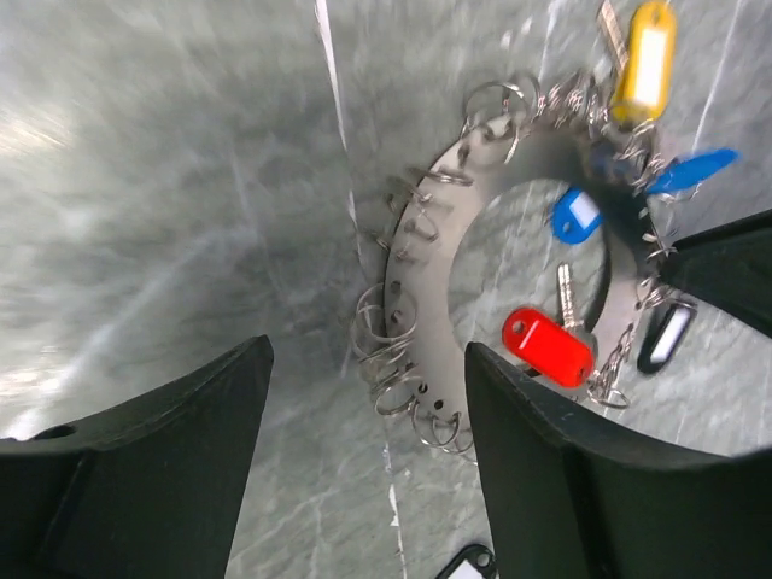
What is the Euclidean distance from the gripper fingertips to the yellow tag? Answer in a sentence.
The yellow tag sits 16.3 cm from the gripper's fingertips.
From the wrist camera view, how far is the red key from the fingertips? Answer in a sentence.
The gap between the jaw tips and the red key is about 9.1 cm.
